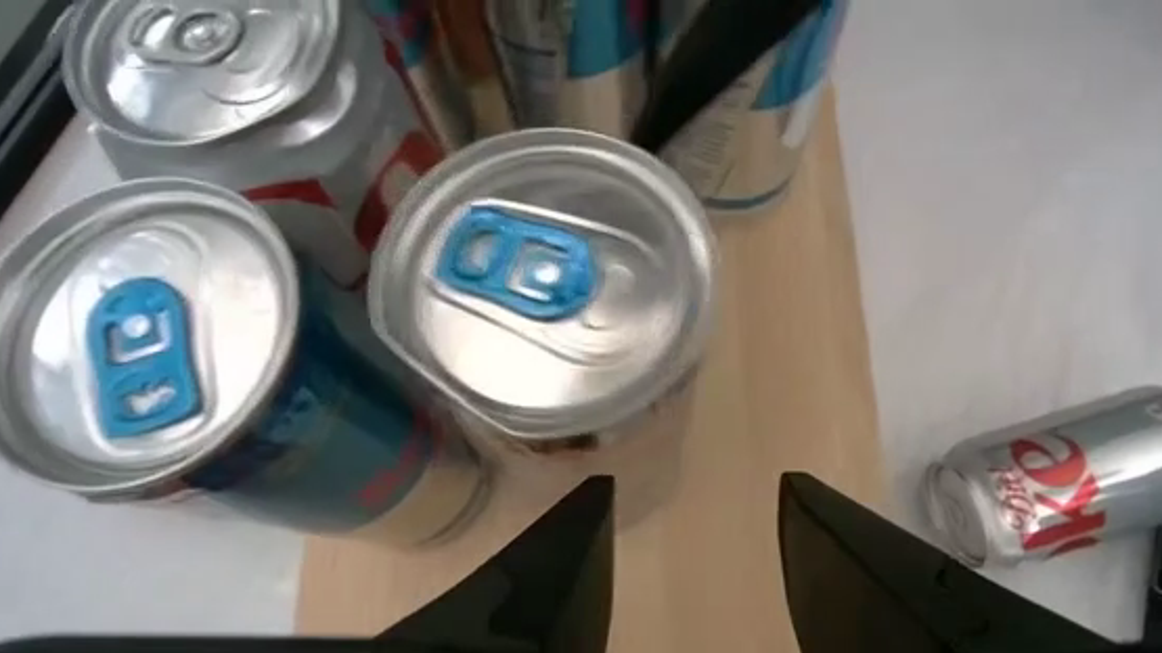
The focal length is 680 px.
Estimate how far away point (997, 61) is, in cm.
44.6
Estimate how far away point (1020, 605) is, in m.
0.064
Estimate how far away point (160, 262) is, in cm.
10.8
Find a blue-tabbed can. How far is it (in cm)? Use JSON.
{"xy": [168, 379], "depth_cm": 10.2}
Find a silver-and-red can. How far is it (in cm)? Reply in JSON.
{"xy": [1112, 467], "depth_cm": 30.5}
